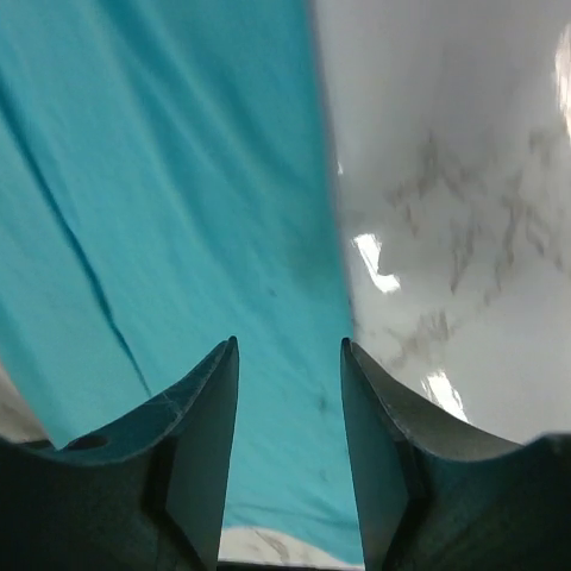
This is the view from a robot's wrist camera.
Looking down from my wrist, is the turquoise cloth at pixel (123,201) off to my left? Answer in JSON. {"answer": true}
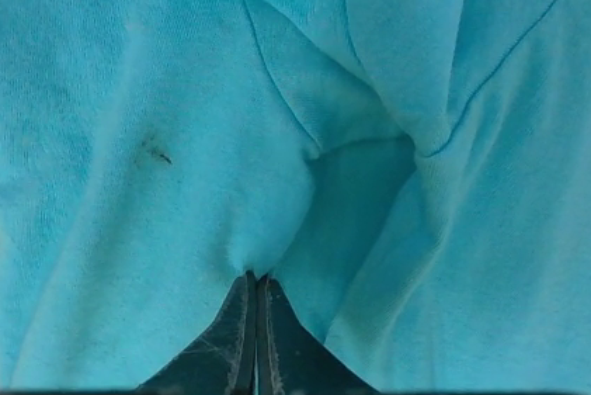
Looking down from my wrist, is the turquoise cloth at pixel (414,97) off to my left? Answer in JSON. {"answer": false}
